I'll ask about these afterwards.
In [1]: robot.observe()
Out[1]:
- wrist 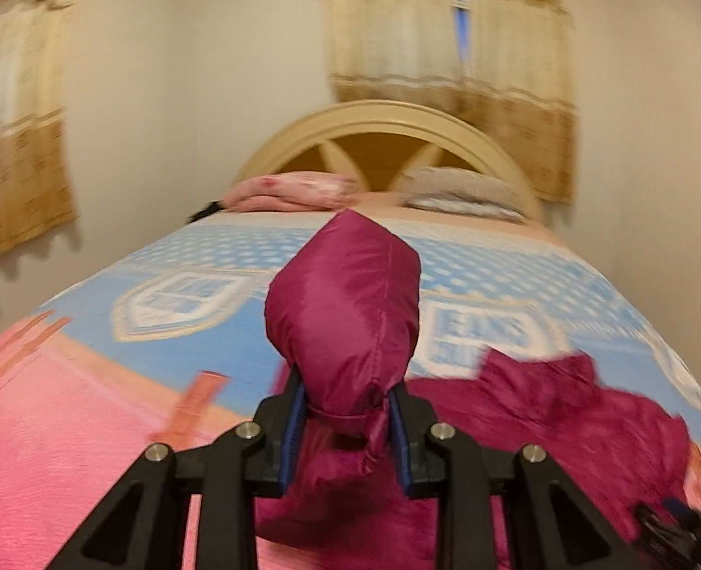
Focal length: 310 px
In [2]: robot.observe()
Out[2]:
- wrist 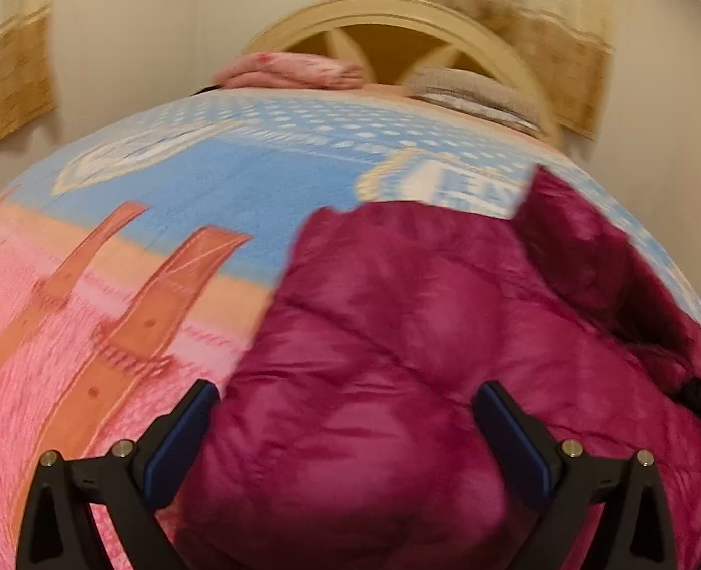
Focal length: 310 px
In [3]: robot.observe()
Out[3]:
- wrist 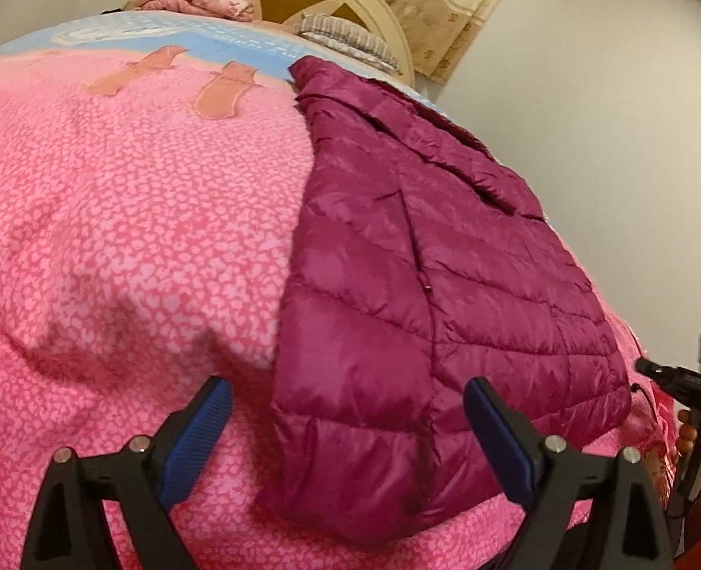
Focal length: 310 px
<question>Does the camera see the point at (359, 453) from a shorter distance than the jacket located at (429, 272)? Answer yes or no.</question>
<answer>Yes.</answer>
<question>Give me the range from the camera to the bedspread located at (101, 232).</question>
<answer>9 cm.</answer>
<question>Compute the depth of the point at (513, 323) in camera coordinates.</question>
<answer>18 cm.</answer>
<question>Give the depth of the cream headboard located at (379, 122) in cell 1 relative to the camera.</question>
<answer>149 cm.</answer>
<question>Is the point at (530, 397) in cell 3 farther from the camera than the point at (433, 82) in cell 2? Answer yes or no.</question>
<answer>No.</answer>
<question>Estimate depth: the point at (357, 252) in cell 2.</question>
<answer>13 cm.</answer>
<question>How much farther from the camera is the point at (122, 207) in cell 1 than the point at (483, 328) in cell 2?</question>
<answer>127 cm.</answer>
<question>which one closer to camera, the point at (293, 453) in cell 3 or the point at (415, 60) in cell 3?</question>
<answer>The point at (293, 453) in cell 3.</answer>
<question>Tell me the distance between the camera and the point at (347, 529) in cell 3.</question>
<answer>9 cm.</answer>
